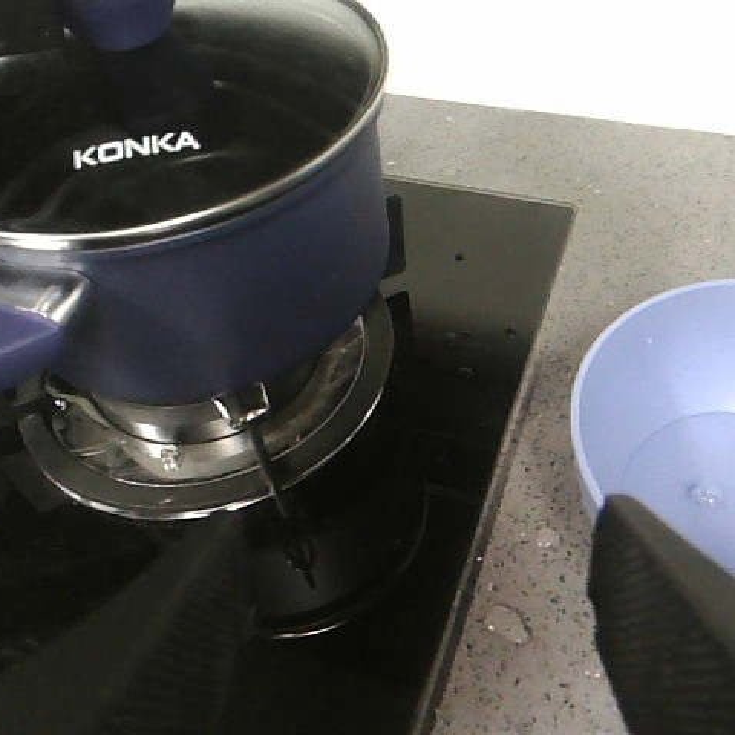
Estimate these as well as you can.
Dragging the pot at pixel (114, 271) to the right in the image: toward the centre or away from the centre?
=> Toward the centre.
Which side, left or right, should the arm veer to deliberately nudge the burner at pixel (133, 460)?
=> Left.
